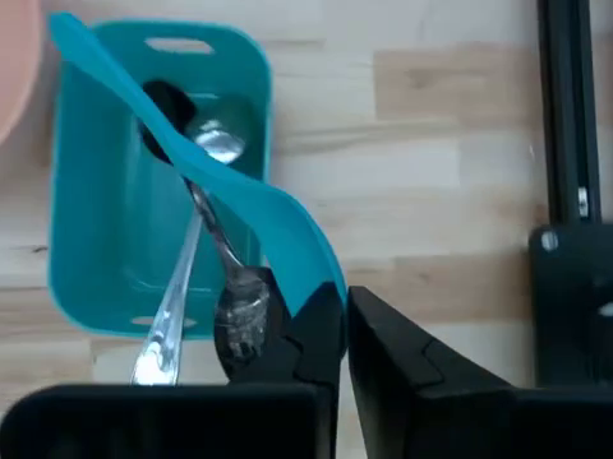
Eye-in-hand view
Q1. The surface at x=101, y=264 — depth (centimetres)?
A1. Around 24.1 centimetres

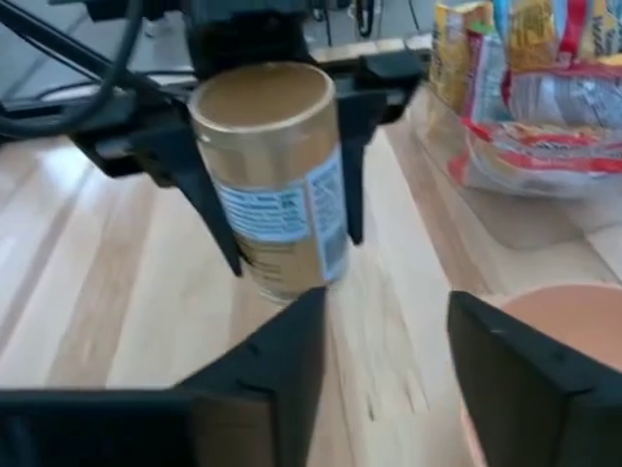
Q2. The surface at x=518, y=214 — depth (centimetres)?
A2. Around 37.4 centimetres

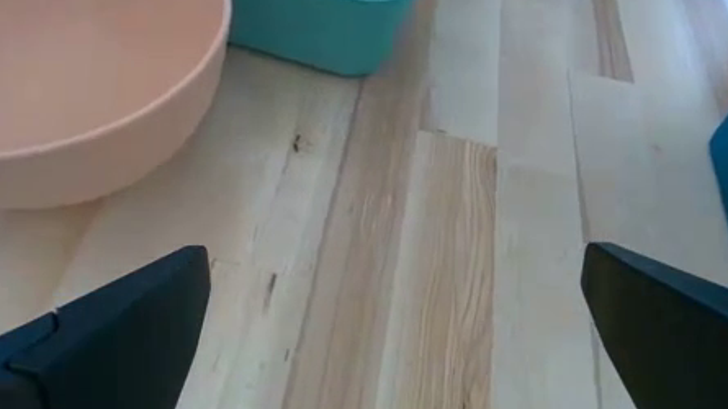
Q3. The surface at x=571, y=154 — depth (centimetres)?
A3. Around 28.9 centimetres

